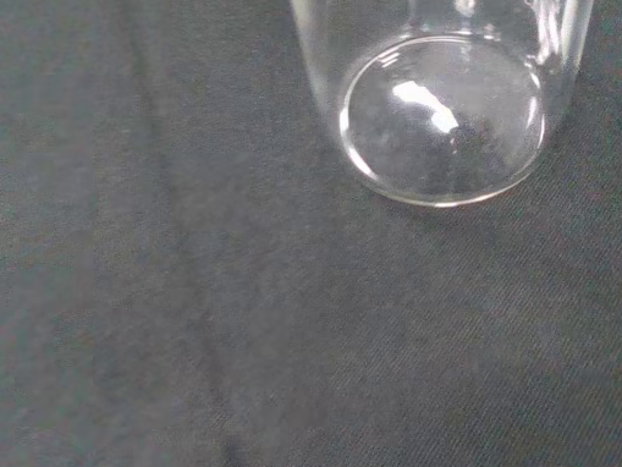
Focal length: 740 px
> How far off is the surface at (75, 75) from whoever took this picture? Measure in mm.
240
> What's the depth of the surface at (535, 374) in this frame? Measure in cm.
17.1
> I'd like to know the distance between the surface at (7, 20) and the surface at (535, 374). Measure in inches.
8.1
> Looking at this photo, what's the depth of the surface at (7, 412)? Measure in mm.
185
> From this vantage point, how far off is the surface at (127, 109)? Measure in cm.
23.0
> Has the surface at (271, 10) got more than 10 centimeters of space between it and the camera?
yes
